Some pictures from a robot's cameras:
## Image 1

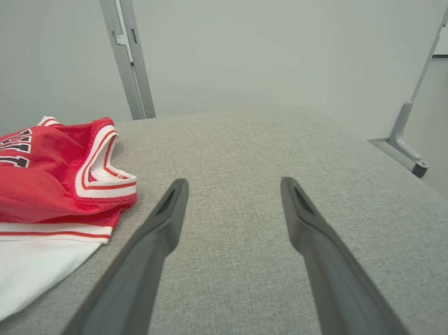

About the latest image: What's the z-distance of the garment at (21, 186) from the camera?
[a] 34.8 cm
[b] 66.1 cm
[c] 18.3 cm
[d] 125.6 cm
[c] 18.3 cm
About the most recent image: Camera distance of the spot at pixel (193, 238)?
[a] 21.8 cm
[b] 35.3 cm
[a] 21.8 cm
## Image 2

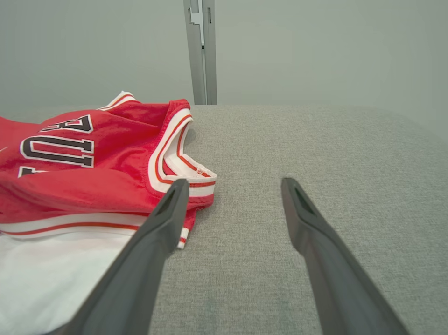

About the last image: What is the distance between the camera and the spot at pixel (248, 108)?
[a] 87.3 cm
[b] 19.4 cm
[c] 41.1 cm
[c] 41.1 cm
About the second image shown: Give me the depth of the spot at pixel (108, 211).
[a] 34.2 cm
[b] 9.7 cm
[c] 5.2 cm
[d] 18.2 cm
[d] 18.2 cm
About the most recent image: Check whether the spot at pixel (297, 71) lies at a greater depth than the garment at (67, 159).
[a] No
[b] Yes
[b] Yes
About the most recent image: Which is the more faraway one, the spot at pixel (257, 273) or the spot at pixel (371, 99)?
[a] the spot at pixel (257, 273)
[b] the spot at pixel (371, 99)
[b] the spot at pixel (371, 99)
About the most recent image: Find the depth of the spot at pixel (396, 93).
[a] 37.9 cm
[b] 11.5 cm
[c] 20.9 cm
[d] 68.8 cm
[d] 68.8 cm
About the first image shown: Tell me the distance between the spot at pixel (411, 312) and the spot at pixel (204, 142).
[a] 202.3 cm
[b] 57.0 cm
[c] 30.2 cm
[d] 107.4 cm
[c] 30.2 cm
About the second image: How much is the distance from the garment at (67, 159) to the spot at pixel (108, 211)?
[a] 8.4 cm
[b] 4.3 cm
[a] 8.4 cm
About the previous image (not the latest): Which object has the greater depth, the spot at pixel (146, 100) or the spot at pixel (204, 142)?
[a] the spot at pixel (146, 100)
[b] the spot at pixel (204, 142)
[a] the spot at pixel (146, 100)
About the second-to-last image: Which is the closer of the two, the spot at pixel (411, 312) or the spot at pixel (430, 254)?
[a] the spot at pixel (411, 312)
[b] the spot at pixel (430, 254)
[a] the spot at pixel (411, 312)
